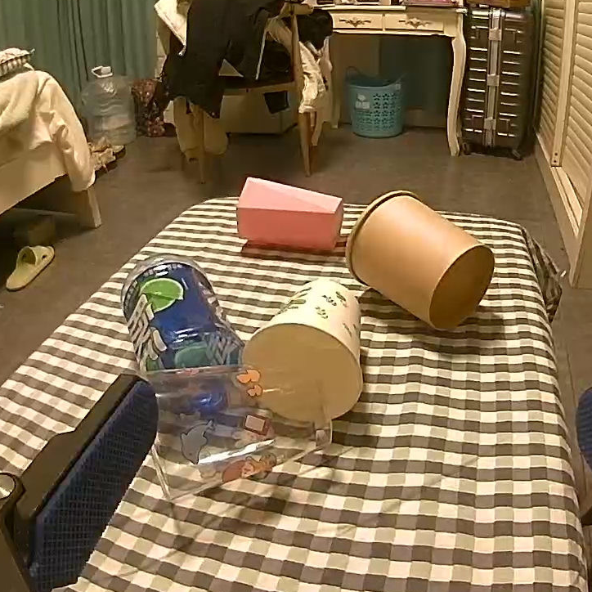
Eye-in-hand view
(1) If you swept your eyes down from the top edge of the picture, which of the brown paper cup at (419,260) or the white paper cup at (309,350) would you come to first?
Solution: The brown paper cup.
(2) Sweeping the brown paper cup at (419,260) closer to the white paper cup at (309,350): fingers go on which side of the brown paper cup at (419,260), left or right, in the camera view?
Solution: Right.
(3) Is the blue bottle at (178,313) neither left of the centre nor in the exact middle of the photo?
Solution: No.
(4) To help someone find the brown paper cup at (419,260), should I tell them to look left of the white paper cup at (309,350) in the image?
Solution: No.
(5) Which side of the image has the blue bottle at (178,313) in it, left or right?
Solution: Left.
